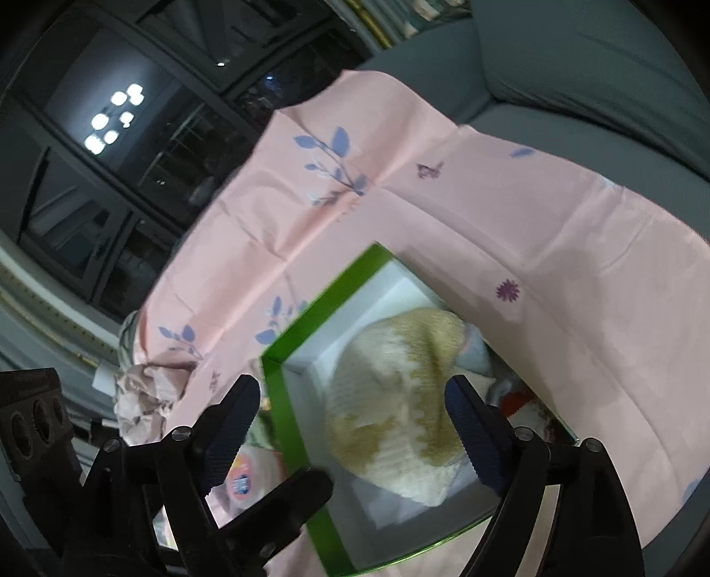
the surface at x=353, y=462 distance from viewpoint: 16.3 cm.
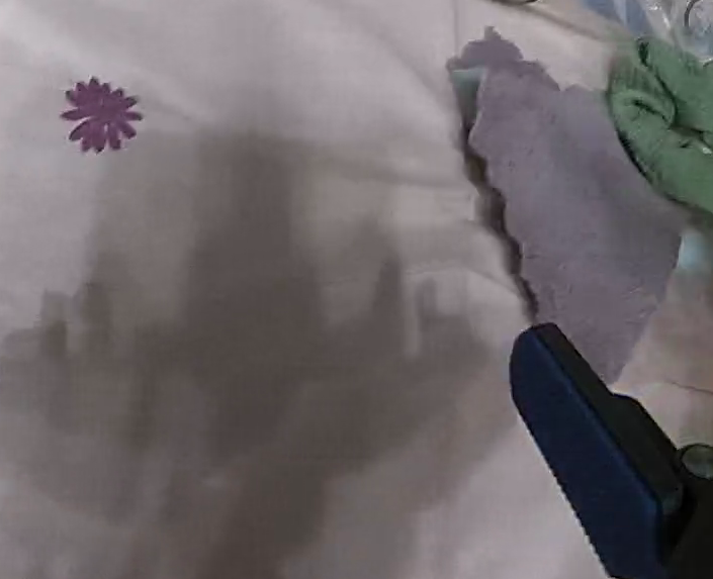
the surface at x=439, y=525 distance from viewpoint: 17.8 cm.
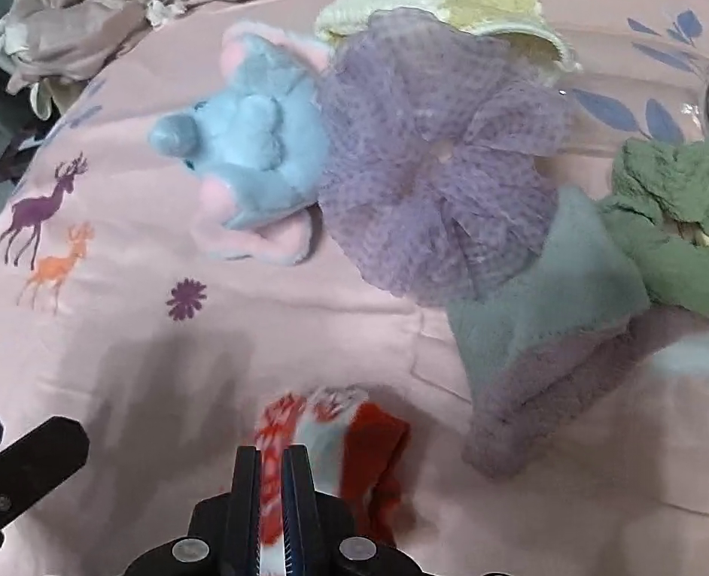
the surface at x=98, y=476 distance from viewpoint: 19.2 cm.
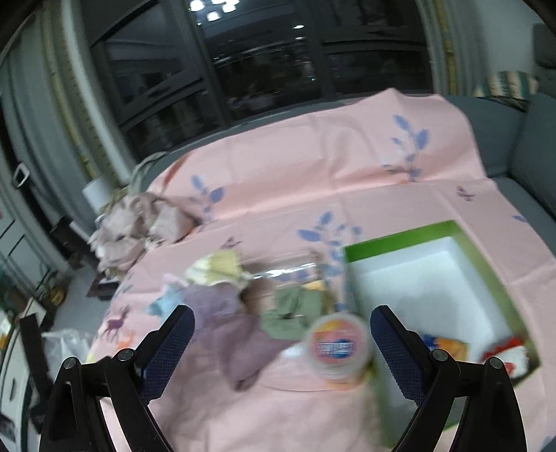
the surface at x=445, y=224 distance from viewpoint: 28.6 cm.
